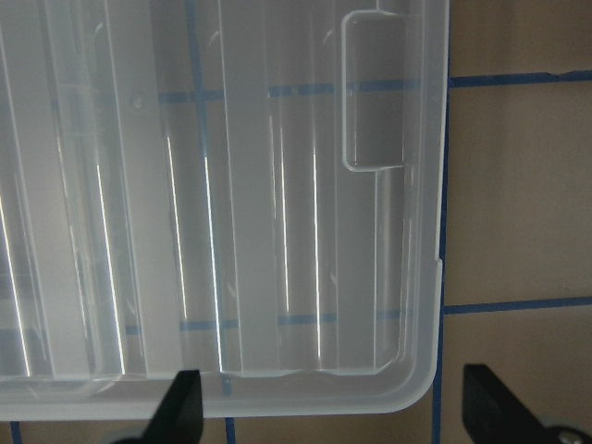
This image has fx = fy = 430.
How far is the surface at (513,47) from the surface at (555,413), in m?
About 0.418m.
Where along the depth axis is the surface at (513,47), counting from the camera, in m?
About 0.415m.
i need the depth for the surface at (456,243)
Measure in m.
About 0.457m.
